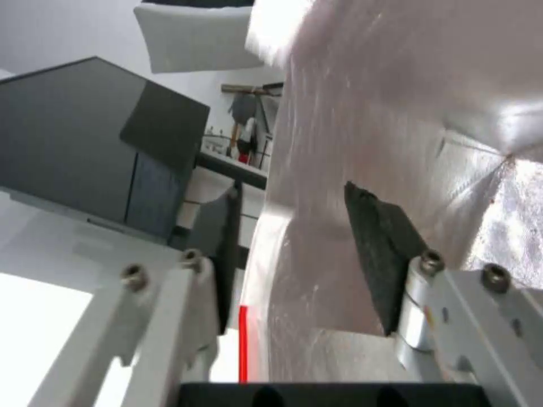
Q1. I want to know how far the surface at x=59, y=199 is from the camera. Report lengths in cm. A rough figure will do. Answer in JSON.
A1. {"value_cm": 56}

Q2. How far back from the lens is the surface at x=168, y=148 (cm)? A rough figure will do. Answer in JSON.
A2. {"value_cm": 92}

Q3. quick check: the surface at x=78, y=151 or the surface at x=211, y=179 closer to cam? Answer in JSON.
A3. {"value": "surface at x=78, y=151"}

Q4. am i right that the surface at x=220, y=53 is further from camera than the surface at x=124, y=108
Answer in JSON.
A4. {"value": true}

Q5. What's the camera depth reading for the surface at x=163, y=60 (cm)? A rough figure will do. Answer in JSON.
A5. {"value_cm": 150}

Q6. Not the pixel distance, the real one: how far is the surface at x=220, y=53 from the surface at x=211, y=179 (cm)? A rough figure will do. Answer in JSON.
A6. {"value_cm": 59}

